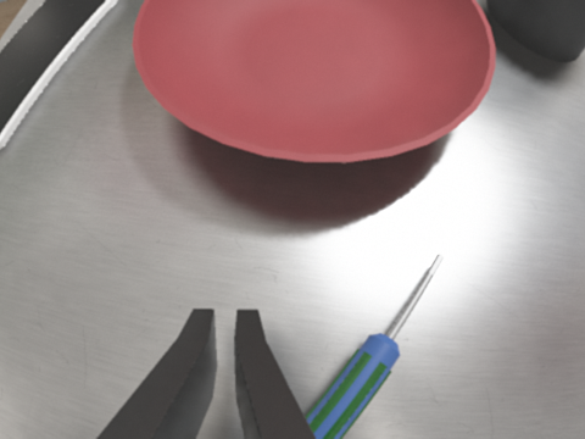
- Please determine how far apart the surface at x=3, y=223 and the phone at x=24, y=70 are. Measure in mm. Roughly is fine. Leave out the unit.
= 110
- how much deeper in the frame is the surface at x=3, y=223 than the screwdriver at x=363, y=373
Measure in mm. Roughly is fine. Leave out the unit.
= 38
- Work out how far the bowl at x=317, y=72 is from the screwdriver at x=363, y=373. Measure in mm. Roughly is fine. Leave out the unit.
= 149
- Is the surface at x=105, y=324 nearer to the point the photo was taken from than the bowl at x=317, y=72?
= Yes
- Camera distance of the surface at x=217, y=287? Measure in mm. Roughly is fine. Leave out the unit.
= 160
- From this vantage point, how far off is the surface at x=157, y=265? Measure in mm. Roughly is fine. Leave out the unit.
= 163
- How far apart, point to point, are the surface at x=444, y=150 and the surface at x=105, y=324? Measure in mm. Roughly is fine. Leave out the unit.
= 182
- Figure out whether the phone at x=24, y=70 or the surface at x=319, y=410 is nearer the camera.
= surface at x=319, y=410
